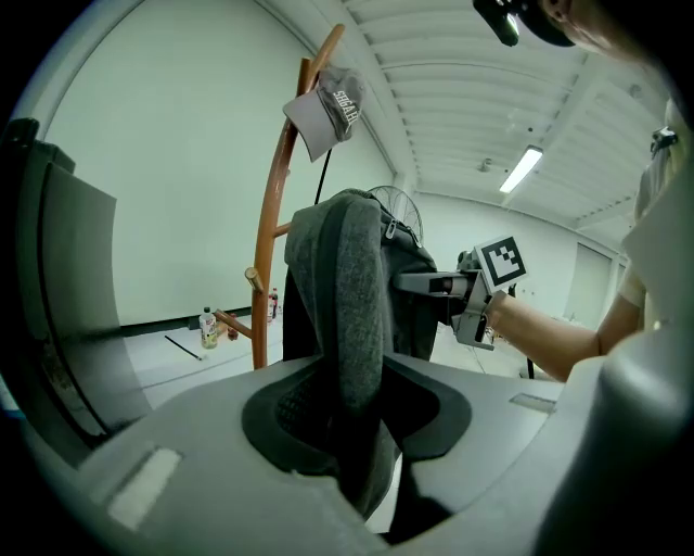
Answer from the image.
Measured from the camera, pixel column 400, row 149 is 209.8cm away.
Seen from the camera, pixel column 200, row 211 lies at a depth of 64.6cm.
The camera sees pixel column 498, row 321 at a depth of 18.2cm.
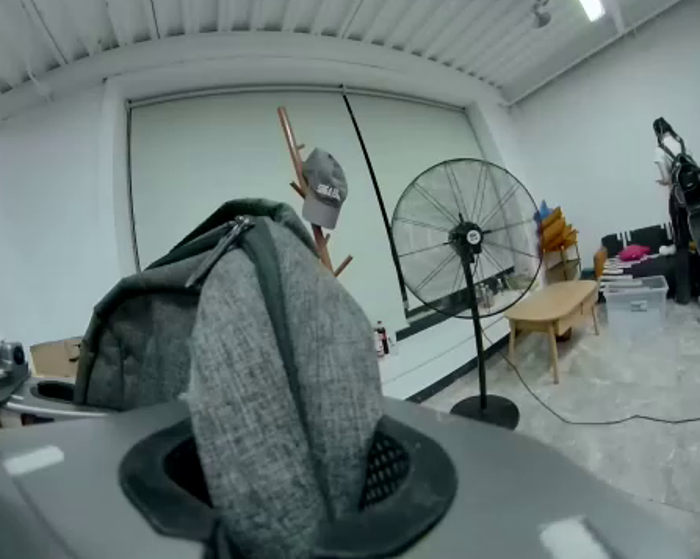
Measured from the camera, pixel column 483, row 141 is 251.2cm away.
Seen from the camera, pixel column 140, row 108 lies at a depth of 104.4cm.
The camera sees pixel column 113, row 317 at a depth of 12.3cm.
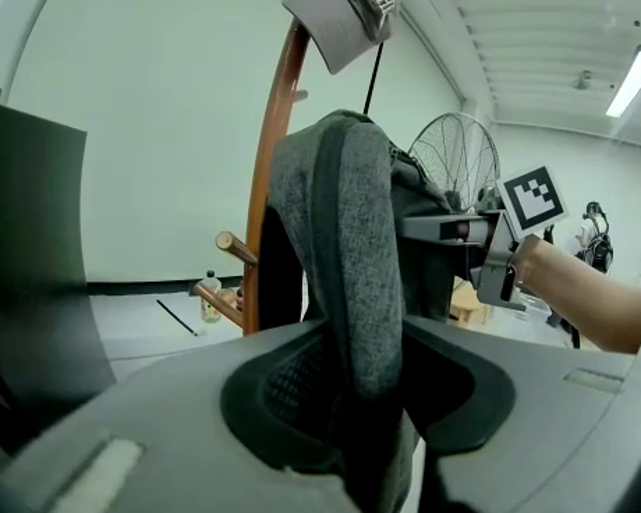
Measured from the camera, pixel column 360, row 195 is 8.1cm away.
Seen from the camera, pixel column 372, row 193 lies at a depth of 8.0cm.
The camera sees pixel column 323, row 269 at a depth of 9.5cm.
